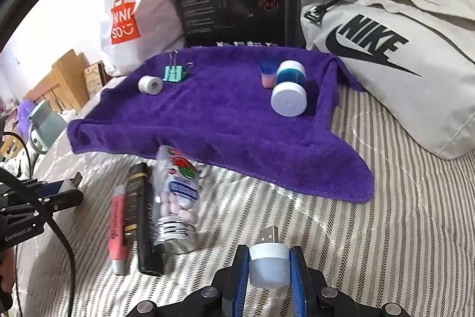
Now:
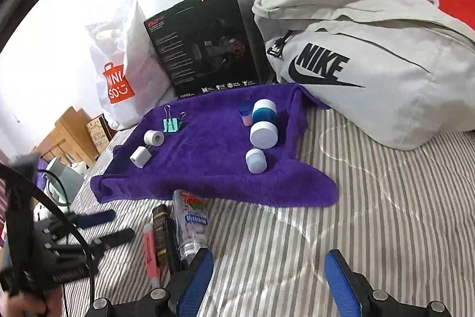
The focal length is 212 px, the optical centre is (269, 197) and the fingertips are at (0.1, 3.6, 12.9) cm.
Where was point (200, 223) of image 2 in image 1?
[187, 196]
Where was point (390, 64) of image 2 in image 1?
[454, 61]
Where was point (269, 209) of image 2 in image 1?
[285, 192]
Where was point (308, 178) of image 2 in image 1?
[346, 160]
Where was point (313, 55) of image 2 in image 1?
[363, 27]
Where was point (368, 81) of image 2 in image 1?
[426, 71]
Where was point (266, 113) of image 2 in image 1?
[294, 75]
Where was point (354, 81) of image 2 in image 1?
[409, 66]
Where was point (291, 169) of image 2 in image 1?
[327, 143]
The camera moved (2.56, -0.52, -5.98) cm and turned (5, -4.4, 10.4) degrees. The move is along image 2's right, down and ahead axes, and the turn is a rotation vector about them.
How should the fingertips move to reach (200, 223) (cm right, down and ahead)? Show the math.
In image 1: (187, 196)
Lens distortion: small
Without the rotation = (187, 196) rotated by (-5, 4.4, -10.4) degrees = (207, 227)
Disparity in x = 207 - 200 = 7 px, too small to triangulate
Depth by eye ~ 20.8 cm
Right of the camera ~ -7.1 cm
Down from the camera ~ 2.6 cm
From the fingertips = (right, down, depth) - fingertips = (-7.1, 2.6, 20.8) - (0.1, 3.6, 12.9) = (-7.2, -1.0, 7.9) cm
Between the fingers? no
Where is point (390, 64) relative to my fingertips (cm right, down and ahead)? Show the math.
In image 1: (454, 61)
Lens distortion: too large to triangulate
Depth by eye ~ 16.1 cm
Right of the camera ~ 12.6 cm
Down from the camera ~ -13.8 cm
From the fingertips = (right, down, depth) - fingertips = (12.6, -13.8, 16.1) - (0.1, 3.6, 12.9) = (12.5, -17.4, 3.2) cm
Between the fingers? no
